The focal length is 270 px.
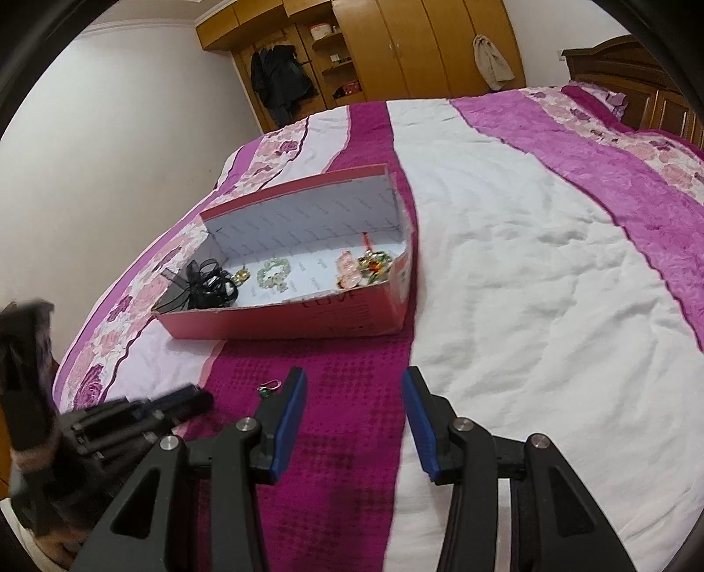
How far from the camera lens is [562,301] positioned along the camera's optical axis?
16.2cm

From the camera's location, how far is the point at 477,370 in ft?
0.500

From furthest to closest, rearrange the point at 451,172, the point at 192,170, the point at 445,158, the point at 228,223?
1. the point at 192,170
2. the point at 445,158
3. the point at 451,172
4. the point at 228,223

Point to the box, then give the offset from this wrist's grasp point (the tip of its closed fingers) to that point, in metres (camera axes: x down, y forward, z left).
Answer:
[308, 317], offset (-0.028, 0.065, 0.033)

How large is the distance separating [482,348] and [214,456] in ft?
0.529

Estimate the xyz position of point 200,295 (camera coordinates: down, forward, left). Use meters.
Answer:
(-0.010, 0.255, 0.162)

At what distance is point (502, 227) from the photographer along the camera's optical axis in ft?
0.795

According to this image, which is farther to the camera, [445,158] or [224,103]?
[224,103]

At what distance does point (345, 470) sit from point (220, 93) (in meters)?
3.249

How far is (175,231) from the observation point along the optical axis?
0.687 metres

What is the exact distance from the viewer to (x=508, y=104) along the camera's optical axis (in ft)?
2.382

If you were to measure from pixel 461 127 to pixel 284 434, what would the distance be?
966 millimetres

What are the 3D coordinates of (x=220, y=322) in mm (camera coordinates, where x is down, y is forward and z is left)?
(15, 217, 116)

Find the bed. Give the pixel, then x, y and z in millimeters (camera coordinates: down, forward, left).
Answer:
(528, 286), at (-15, 183, -141)

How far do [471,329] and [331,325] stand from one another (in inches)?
3.97

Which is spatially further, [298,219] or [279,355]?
[298,219]

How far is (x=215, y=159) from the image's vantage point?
2.014 meters

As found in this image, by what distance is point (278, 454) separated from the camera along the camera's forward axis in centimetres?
6.8

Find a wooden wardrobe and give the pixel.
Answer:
(418, 49)

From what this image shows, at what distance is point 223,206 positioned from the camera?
1.018ft
